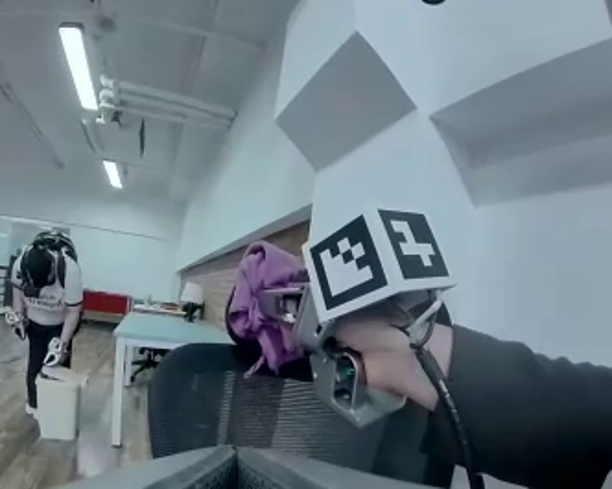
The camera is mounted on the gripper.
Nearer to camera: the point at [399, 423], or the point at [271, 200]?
the point at [399, 423]
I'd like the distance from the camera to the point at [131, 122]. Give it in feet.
9 feet
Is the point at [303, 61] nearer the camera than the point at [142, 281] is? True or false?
true
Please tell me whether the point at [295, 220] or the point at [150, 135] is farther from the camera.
the point at [150, 135]
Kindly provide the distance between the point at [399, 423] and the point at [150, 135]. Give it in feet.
13 feet
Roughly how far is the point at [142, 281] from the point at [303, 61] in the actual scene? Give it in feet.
16 feet
